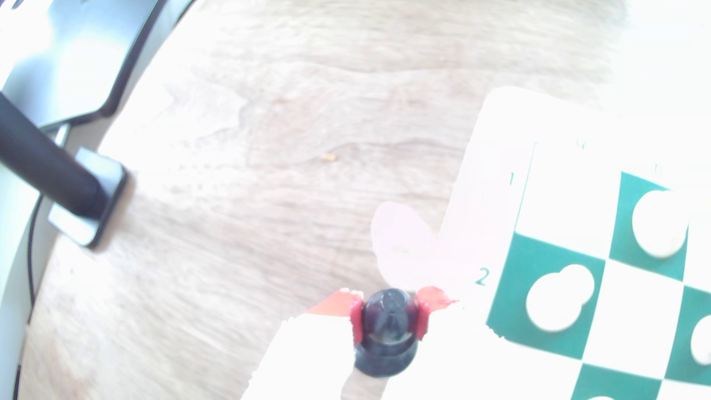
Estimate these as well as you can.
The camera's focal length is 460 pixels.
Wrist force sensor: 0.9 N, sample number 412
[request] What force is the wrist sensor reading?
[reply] The wrist force sensor reads 0.9 N.
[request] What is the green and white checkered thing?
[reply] It is a chessboard.
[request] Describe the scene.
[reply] A gripper with red tips is holding a dark game piece over a light wooden table. To the right is a green and white chessboard with white pieces on it, and a dark stand is at the left edge. The picture is very bright and washed out in places.
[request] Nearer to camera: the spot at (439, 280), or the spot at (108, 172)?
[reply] spot at (439, 280)
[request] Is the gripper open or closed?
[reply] It is closed around a dark piece.
